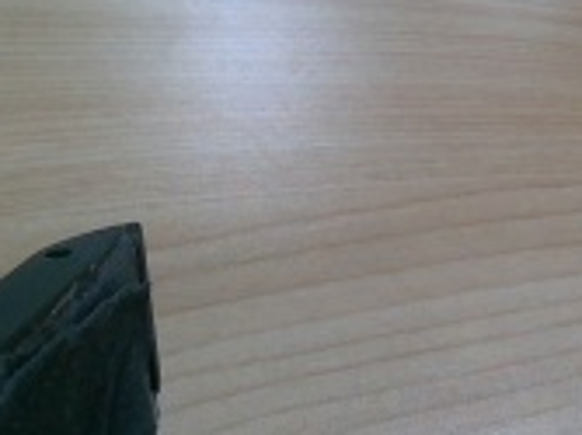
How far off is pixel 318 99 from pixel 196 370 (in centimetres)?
8.0

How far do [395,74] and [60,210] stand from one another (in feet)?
0.297

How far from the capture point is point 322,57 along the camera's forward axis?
195 mm

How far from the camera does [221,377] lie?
0.129 meters

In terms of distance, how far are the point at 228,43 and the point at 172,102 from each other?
0.091 feet

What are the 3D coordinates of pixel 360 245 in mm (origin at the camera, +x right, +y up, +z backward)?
(14, -6, -153)

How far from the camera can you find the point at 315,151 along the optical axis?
171 mm

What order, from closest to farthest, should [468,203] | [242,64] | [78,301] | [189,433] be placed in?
[78,301] < [189,433] < [468,203] < [242,64]

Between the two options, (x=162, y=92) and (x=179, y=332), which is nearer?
(x=179, y=332)

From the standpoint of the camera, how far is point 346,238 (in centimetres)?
15.4

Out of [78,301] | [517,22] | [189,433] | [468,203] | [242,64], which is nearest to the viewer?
[78,301]

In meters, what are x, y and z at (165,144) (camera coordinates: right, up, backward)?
(-0.025, 0.015, -0.166)

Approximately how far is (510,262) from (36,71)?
11.0cm

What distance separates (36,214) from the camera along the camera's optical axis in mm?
148

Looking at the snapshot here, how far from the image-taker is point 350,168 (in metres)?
0.168

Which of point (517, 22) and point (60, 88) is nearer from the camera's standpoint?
point (60, 88)

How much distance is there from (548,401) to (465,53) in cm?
10.9

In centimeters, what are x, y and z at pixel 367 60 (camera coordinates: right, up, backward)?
(2.0, 4.1, -19.7)

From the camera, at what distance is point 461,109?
0.623 ft

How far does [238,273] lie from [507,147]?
0.078 m

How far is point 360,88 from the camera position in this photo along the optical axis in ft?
0.619

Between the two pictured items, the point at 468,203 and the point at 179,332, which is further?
the point at 468,203

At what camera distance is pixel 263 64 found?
19.0 cm
